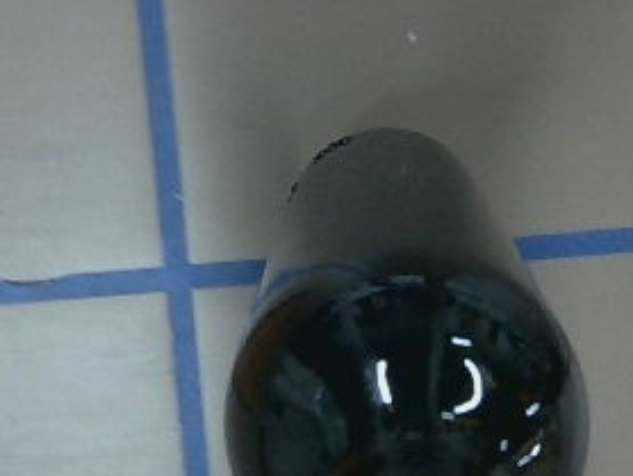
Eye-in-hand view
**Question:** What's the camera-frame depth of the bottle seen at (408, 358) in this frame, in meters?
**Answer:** about 0.181 m

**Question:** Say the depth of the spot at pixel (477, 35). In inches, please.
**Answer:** about 15.3 in

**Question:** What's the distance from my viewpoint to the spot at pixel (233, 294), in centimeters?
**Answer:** about 40.5 cm

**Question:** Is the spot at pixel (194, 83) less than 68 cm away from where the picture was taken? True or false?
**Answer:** true

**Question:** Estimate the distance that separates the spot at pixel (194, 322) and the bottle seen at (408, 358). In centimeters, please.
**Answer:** about 23.4 cm

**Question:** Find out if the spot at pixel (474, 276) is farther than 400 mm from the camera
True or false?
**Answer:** false

